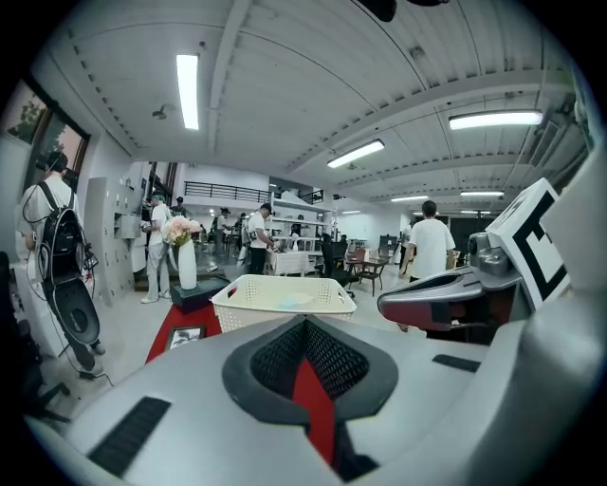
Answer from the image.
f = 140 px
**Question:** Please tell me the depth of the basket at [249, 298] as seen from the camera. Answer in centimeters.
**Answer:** Depth: 52.6cm.

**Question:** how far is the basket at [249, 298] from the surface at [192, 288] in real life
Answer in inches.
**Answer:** My estimate is 9.9in.

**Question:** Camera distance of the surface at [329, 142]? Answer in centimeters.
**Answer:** 223.5cm or so.

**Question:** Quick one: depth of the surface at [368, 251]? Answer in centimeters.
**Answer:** Its depth is about 260.6cm.

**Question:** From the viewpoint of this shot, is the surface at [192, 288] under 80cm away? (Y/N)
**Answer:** Y.

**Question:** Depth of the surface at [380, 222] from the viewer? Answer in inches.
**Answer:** 193.8in.

